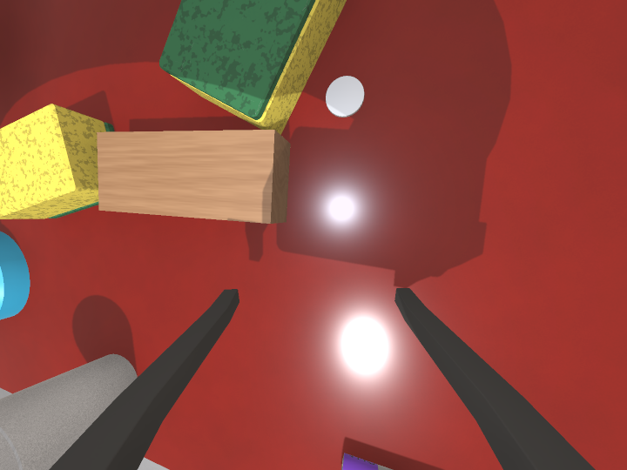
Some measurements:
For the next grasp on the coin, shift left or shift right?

right

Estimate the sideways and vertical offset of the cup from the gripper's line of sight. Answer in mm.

left by 169; down by 79

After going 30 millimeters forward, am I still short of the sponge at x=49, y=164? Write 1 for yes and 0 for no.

1

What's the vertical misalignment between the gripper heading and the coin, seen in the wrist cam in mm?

up by 113

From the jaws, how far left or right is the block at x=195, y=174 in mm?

left by 76

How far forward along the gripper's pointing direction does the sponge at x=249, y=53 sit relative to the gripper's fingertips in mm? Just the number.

29

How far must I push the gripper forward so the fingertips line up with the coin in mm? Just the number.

49

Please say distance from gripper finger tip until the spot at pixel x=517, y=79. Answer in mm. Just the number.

164

